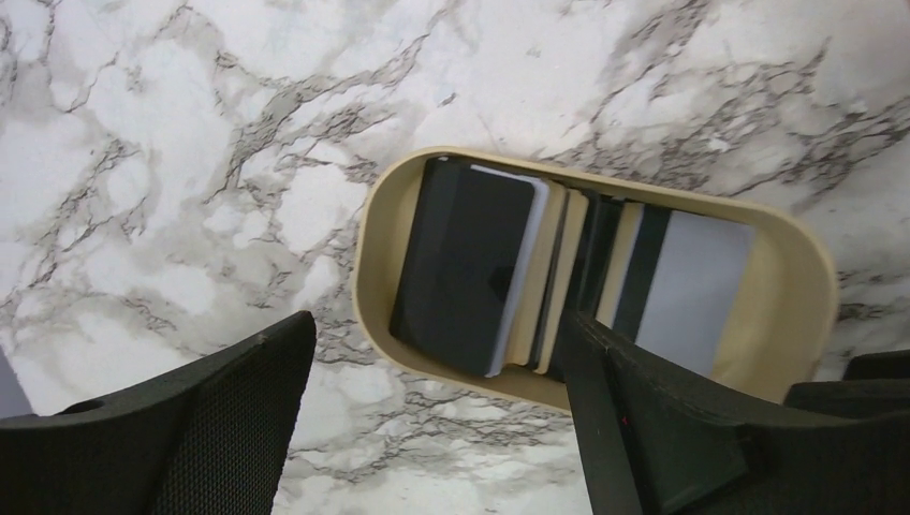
Along the gripper's pointing direction, how far is the fingertip plane from the small beige oval tray @ (370, 268) in millimeters? 53 millimetres.
I need the distance from the fingertips to the credit cards @ (472, 274). Measure in millimeters. 52 millimetres.
Tell me whether the small beige oval tray @ (370, 268) sits left of the fingers. Yes.
